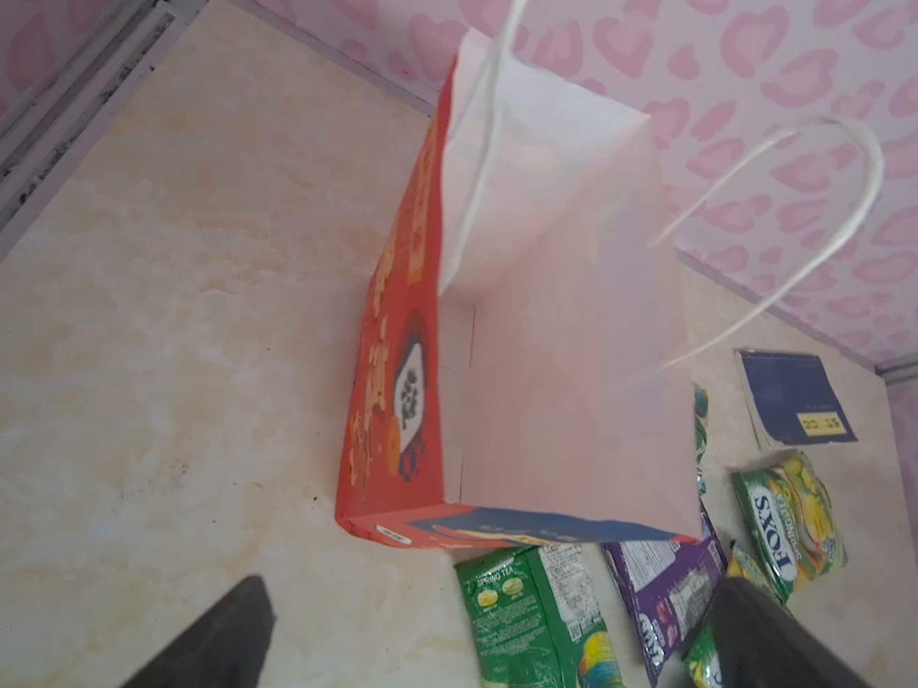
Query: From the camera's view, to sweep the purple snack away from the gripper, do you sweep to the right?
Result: Yes.
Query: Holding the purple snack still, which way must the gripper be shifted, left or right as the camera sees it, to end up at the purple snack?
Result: Right.
